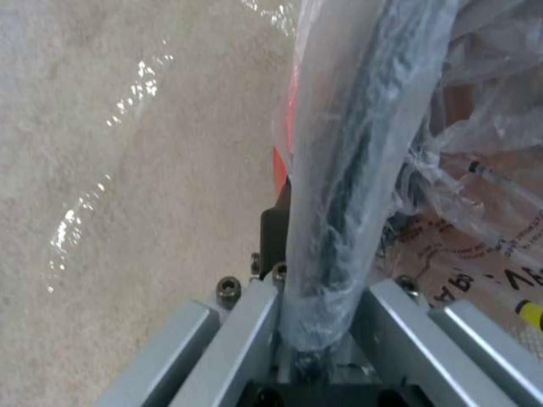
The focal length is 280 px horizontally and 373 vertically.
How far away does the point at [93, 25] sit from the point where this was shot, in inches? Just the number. 17.2
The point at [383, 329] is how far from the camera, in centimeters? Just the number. 8.2
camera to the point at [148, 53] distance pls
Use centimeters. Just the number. 43.3
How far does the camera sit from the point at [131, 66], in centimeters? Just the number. 43.0
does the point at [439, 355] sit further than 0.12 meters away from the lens No
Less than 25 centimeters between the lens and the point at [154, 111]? No
